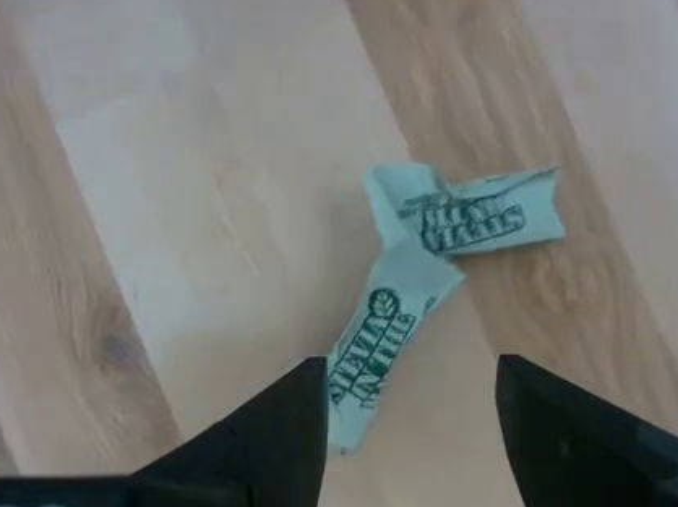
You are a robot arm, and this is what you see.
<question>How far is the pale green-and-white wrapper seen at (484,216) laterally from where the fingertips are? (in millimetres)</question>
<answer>Right by 19 millimetres</answer>
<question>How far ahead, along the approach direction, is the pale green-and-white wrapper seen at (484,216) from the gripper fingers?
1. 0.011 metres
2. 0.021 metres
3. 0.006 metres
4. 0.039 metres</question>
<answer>4</answer>
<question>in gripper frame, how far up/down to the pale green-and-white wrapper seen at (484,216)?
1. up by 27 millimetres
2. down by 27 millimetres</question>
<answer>1</answer>
